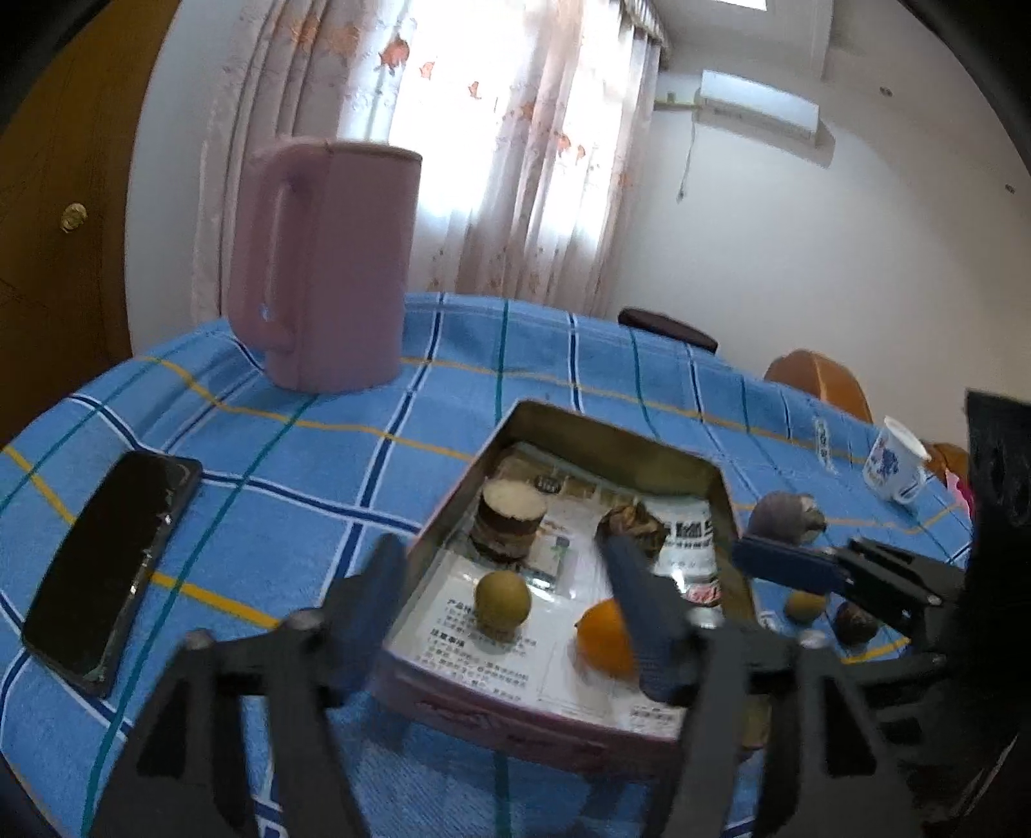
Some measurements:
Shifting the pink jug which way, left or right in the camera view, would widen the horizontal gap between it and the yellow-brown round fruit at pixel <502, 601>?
Left.
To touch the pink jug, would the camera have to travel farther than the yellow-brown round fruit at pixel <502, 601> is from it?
Yes.
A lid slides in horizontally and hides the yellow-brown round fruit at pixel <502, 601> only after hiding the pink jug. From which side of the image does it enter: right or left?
Left.
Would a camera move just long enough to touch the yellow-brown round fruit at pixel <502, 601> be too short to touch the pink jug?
Yes.
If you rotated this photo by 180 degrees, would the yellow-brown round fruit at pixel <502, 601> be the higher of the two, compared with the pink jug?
Yes.
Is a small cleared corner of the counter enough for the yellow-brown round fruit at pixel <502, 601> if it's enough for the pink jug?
Yes.
